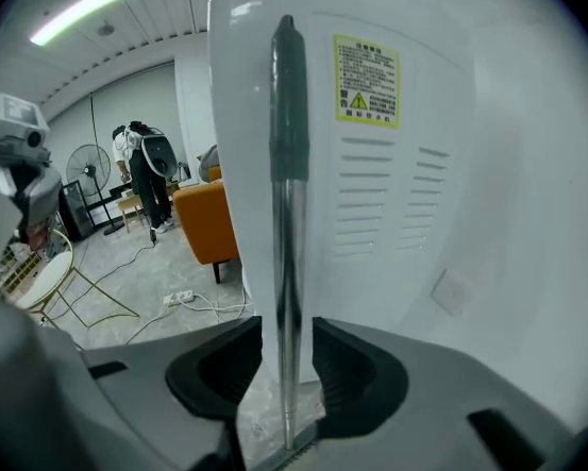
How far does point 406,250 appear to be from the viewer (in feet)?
0.601

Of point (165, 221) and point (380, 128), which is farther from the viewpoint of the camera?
point (165, 221)

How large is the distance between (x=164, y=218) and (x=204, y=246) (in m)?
1.428

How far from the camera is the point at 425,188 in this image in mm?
141

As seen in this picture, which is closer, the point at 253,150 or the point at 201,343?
the point at 201,343

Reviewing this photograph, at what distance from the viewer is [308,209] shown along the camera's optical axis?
0.144m

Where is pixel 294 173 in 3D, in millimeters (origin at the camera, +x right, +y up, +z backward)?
(0, 39, -97)

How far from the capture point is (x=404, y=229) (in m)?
0.165

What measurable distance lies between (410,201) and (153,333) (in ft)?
3.412

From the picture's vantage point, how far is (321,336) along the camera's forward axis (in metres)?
0.089

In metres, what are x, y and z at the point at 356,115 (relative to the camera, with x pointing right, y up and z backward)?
(0.050, 0.094, -0.105)

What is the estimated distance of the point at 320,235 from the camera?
0.518 feet

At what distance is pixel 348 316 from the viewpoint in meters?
0.240

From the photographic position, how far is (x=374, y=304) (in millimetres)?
235

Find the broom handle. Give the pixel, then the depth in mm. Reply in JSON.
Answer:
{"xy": [287, 270], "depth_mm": 100}

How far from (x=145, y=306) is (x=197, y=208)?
692 mm

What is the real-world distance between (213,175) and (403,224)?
7.562 ft

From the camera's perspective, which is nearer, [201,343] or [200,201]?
[201,343]

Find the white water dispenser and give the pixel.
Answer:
(369,186)
